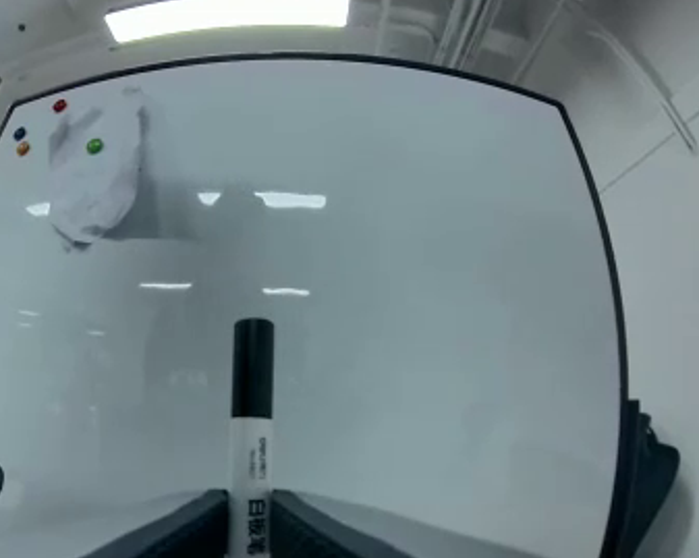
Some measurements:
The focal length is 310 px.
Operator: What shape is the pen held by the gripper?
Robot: It is a long, straight cylinder.
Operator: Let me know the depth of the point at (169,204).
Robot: 39.3cm
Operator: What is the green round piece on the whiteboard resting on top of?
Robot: The green piece is on top of a crumpled whitish sheet or cloth on the board.
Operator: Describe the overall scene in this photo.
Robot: A gripper holds a white-bodied pen with a dark cap upright in front of a large, dark-framed whiteboard. Toward the upper left of the board are a crumpled pale sheet or cloth and a few small colored round pieces. A bright ceiling light is visible above, and reflections show on the board's glossy surface.
